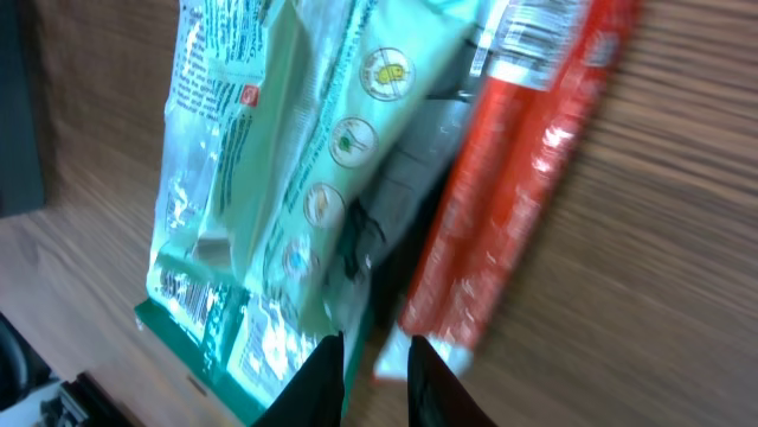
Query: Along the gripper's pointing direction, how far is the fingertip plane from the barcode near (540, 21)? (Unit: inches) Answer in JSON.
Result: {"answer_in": 1.0}
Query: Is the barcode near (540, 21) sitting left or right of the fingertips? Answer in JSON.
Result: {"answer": "right"}
